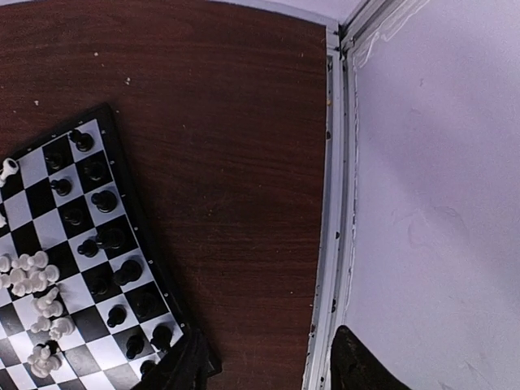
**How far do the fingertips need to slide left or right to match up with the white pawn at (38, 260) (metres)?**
left: 0.211 metres

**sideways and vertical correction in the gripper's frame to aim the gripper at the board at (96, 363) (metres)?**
left: 0.162 metres, then down: 0.141 metres

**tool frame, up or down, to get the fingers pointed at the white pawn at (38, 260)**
down

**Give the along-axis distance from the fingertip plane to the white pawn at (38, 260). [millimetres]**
86 millimetres

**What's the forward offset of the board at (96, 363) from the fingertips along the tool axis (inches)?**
2.0 inches

